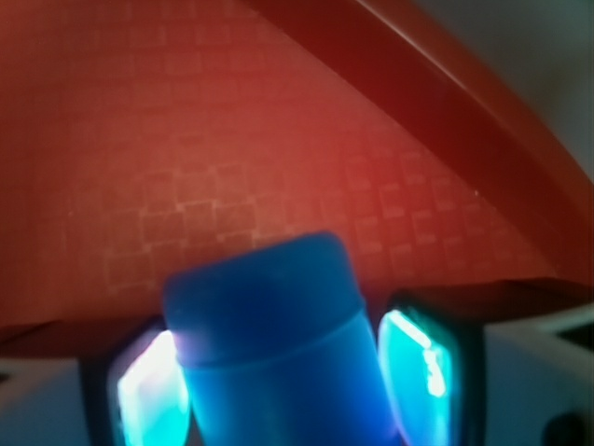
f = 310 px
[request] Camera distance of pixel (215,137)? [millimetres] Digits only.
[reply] 81
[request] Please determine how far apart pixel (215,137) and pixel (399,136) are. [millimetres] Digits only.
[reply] 55
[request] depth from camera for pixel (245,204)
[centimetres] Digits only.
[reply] 8.1
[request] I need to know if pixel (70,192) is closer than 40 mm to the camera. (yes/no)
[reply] no
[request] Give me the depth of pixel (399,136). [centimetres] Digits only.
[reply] 9.4
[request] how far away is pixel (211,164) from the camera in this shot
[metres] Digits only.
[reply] 0.080
